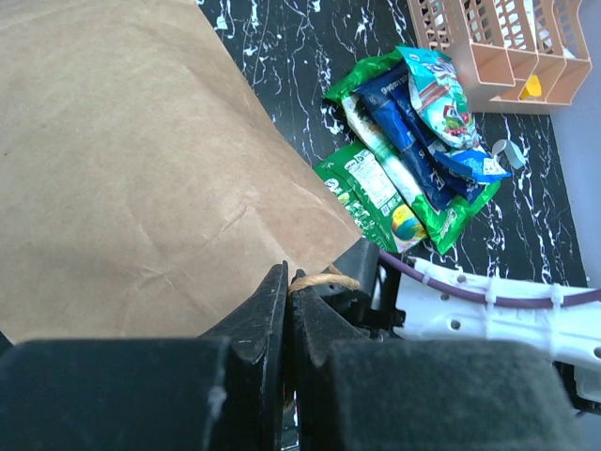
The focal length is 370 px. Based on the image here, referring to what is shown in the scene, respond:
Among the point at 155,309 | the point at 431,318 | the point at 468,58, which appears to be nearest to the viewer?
the point at 155,309

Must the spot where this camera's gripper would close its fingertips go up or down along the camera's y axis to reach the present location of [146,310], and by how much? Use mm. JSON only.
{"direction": "down", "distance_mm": 20}

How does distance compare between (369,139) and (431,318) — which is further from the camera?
(369,139)

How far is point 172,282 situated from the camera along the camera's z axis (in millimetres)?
175

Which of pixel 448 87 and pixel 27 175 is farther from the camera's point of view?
pixel 448 87

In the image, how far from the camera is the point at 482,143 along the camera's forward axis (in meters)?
0.638

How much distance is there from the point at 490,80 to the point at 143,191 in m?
0.590

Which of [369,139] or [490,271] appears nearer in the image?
[369,139]

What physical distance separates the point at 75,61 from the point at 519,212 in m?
0.692

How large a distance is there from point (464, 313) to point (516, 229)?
0.461m

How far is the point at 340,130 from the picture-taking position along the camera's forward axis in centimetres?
51.5

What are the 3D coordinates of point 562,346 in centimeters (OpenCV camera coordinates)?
(17.2, 7.6, 23.4)

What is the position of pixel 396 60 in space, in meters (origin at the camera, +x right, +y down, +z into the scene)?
(0.155, -0.252, 0.550)

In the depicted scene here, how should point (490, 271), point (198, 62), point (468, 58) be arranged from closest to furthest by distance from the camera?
point (198, 62) → point (468, 58) → point (490, 271)

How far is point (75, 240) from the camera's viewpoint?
182mm

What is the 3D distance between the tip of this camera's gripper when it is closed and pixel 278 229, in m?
0.046

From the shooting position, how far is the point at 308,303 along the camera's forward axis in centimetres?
10.3

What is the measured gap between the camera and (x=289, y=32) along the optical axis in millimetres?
509

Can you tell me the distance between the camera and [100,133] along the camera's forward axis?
194 millimetres

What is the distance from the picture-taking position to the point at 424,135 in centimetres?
50.2

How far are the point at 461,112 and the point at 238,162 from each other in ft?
1.374

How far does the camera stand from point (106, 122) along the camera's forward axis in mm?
196

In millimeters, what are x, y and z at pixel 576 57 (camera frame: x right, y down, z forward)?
(526, -317, 678)

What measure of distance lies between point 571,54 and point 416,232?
514 millimetres

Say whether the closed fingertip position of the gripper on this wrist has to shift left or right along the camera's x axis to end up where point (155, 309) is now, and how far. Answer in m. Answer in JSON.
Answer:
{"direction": "left", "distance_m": 0.064}

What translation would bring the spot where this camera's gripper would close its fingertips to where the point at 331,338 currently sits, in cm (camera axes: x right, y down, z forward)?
(1.0, 0.5, -7.1)

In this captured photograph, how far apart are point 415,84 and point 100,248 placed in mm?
443
